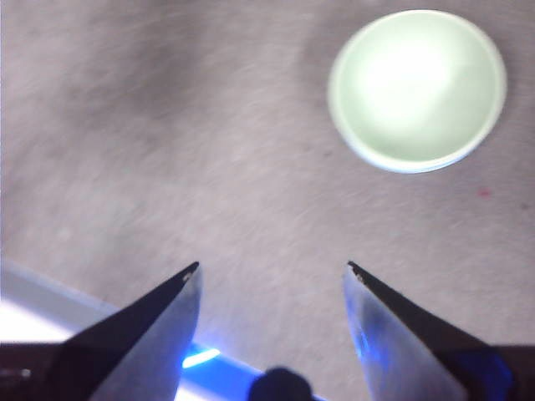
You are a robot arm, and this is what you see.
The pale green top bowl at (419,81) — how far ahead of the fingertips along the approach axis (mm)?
280
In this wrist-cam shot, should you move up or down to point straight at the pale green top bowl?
up
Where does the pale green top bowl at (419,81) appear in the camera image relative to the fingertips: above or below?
above
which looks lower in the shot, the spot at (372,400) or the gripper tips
the spot at (372,400)
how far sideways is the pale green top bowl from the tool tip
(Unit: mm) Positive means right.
+146
